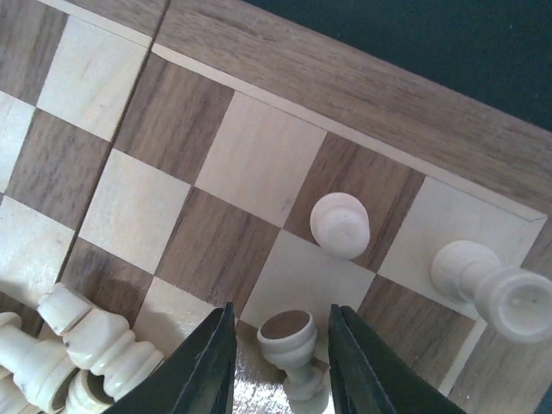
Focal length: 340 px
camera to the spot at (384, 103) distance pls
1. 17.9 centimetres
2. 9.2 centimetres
2
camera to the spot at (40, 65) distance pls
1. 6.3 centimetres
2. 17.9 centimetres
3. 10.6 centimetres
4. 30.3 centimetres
3
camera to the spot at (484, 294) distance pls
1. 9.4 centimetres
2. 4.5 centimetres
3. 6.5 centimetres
3
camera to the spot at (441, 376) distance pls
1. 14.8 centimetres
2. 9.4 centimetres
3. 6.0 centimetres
2
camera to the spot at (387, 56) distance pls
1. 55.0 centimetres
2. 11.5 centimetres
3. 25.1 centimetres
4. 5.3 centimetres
2
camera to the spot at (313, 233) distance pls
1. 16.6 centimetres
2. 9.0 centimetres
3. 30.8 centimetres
2
